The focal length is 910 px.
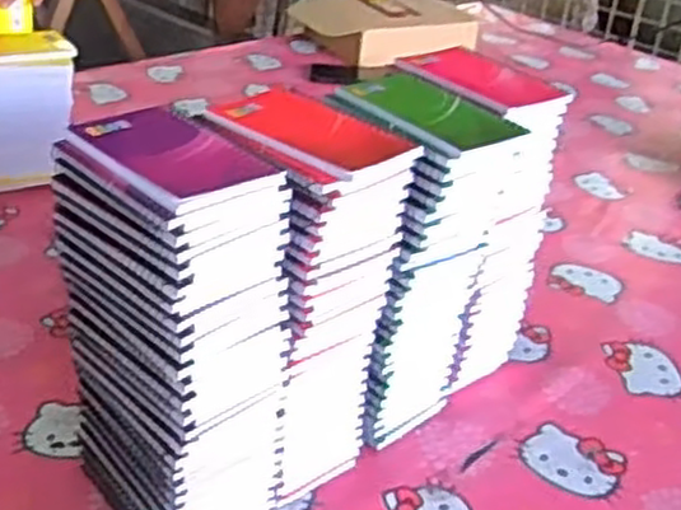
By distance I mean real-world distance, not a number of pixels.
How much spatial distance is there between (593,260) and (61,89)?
2.251 ft

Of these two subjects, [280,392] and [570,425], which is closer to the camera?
[280,392]

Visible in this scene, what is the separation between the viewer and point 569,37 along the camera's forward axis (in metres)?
1.95

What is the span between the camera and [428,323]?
0.76m

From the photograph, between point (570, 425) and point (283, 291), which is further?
point (570, 425)

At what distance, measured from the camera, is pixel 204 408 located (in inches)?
23.30

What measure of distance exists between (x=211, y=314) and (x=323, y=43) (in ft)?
3.99

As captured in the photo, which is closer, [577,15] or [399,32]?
[399,32]

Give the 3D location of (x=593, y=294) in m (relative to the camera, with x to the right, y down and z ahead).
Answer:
(0.291, 0.043, 1.077)

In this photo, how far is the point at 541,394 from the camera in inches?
35.17

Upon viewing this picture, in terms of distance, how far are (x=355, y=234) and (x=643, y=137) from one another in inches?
40.77

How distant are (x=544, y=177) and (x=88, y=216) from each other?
400mm

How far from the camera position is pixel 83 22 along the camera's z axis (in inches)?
106.68

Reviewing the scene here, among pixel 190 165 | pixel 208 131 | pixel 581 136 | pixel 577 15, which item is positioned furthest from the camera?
pixel 577 15

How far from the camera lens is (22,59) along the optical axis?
1044mm

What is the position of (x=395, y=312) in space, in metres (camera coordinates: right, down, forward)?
(0.042, 0.042, 0.717)

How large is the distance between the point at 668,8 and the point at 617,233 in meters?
1.01

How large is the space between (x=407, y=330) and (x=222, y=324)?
0.20 meters

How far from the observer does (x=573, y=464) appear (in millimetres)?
813

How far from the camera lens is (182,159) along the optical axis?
56.1 centimetres

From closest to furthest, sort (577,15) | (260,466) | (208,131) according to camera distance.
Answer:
(208,131) < (260,466) < (577,15)

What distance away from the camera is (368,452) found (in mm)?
789

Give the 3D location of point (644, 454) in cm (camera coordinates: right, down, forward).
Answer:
(26.4, 17.0, 83.2)
